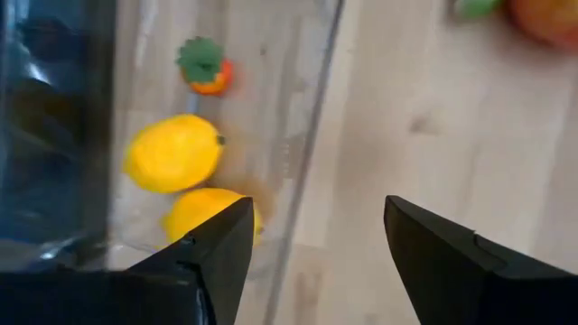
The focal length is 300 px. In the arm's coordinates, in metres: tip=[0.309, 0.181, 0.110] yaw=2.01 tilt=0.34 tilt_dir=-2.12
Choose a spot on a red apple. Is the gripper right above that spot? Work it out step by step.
Red apple: pixel (546, 17)
Spot straight below the gripper: (331, 176)
Offset right in the picture ≈ 0.116 m
Offset up in the picture ≈ 0.094 m
Picture right, in the arm's axes = (cos(yaw), sin(yaw)) = (cos(2.01), sin(2.01)) = (-0.425, 0.905)
Picture up, in the arm's axes = (-sin(yaw), cos(yaw)) = (-0.905, -0.425)
Move = offset right × picture right + offset up × picture up = 0.116 × (-0.425, 0.905) + 0.094 × (-0.905, -0.425) = (-0.134, 0.065) m
New position = tip + move = (0.309, 0.181) + (-0.134, 0.065) = (0.175, 0.246) m
Distance to move = √((-0.134)² + 0.065²) = 0.149 m
Lined up (within 0.02 m)? 0.149 ≥ 0.02, so no
